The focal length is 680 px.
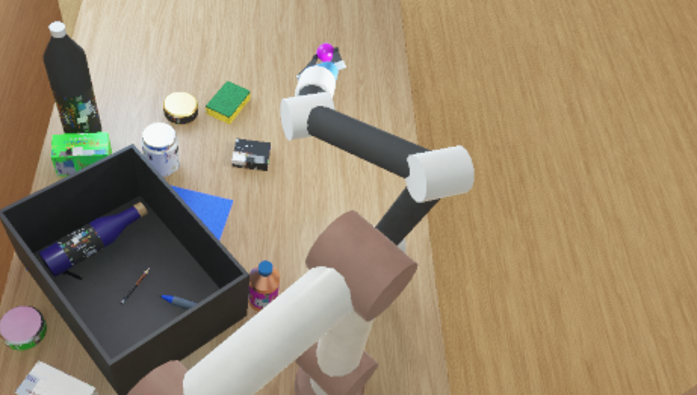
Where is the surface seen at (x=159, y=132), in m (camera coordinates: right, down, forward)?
(-0.428, -0.147, 1.536)

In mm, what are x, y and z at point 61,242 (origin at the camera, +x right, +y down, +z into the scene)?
(-586, 92, 1361)

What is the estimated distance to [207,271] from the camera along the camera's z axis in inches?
56.67

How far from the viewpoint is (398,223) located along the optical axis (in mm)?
1234

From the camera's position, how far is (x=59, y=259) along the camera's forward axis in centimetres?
134.5

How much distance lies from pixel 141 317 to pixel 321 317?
2.067ft

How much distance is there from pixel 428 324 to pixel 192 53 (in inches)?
38.42

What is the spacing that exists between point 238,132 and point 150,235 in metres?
0.370

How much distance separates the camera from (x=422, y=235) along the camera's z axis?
160.5 cm

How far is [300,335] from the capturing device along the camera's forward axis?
874 mm

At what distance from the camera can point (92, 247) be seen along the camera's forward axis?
1.382 metres

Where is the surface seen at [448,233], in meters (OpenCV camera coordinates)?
(0.347, 0.127, 2.373)

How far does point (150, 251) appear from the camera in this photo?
1462 millimetres

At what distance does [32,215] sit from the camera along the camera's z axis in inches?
52.75

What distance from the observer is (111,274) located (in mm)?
1415

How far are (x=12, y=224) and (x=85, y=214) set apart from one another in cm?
16.5

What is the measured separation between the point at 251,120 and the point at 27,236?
62.0 centimetres
